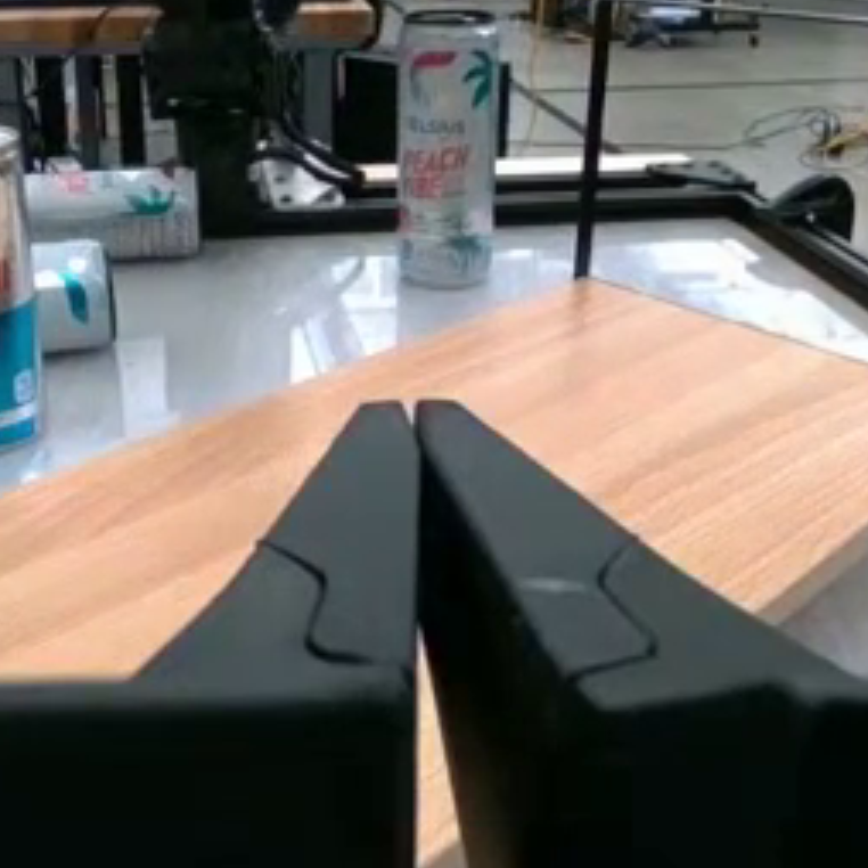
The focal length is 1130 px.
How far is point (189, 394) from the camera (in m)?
0.521
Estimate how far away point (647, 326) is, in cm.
46.8
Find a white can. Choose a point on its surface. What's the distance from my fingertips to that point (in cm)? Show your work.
Where the fingertips would meet: at (408, 484), depth ≈ 10.9 cm
White can: at (73, 281), depth ≈ 56.3 cm
Forward = object depth - fingertip depth = 56.3 - 10.9 = 45.4 cm
Right of the fingertips ≈ -12.4 cm
Down from the fingertips ≈ -2.4 cm
Total distance = √(forward² + right² + down²) = √(45.4² + (-12.4)² + (-2.4)²) = 47.1 cm
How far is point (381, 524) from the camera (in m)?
0.081
